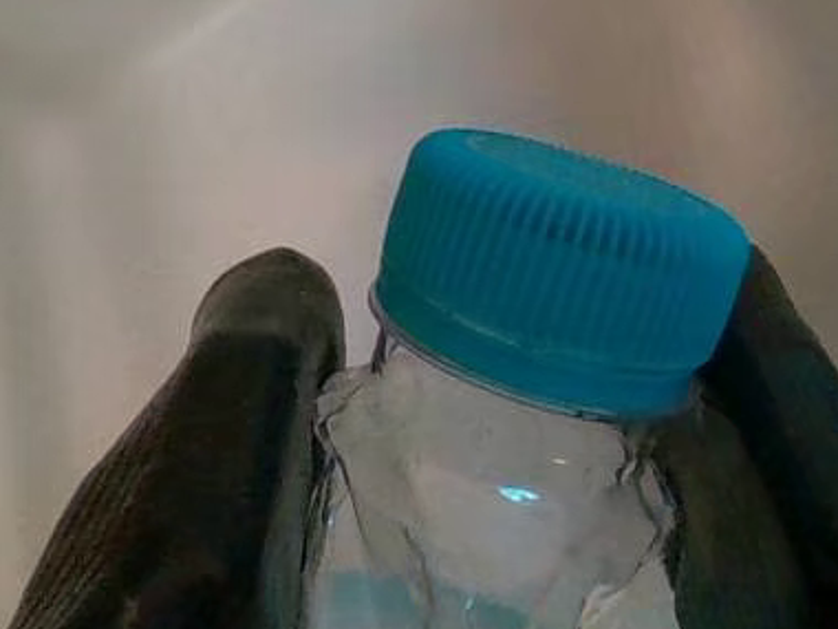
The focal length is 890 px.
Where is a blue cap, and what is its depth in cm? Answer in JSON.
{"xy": [570, 279], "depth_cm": 6.7}
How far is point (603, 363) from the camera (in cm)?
6.9
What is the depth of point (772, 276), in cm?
8.2
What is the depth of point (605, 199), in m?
0.07
